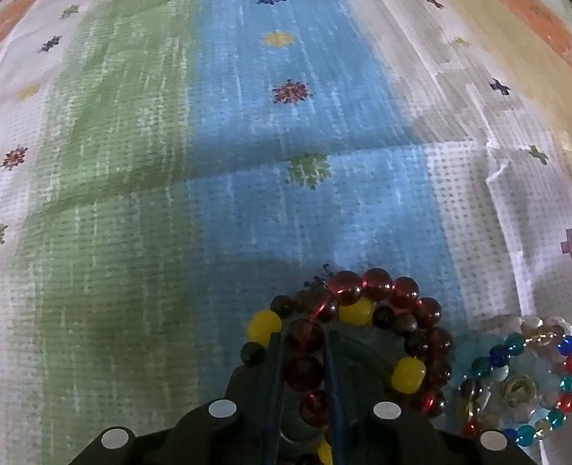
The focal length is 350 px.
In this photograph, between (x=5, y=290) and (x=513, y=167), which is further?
(x=513, y=167)

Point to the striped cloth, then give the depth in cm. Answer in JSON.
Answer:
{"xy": [127, 168], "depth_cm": 16.7}

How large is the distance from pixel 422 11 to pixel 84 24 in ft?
0.926

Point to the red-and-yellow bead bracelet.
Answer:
(354,333)

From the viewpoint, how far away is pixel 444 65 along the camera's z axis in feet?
0.643

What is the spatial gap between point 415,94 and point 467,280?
0.111m

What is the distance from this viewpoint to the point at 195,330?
136 mm

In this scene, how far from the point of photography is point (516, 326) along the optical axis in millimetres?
127

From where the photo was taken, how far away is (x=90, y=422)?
0.115m

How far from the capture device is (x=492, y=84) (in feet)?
0.625

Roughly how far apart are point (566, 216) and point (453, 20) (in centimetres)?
18.5

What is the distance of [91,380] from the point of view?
12.3 cm

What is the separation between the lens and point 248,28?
0.211 metres

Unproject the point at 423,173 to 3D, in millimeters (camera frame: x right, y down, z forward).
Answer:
(67, -30, 159)

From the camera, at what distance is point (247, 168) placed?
0.536 ft

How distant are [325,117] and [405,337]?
0.117m

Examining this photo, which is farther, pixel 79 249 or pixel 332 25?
pixel 332 25

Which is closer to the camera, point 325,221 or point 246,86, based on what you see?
point 325,221

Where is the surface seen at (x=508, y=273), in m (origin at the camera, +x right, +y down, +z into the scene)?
(0.105, 0.018, 0.139)
